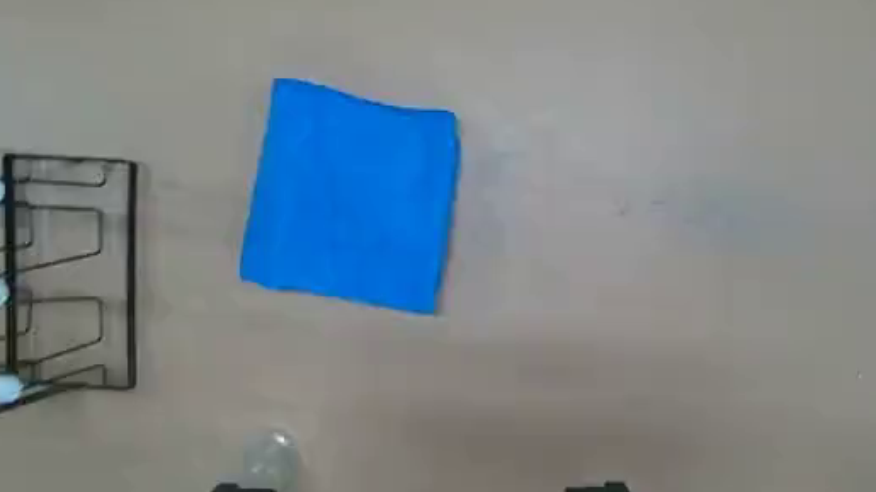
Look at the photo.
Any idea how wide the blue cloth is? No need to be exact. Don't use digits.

One hundred seventy-six millimetres

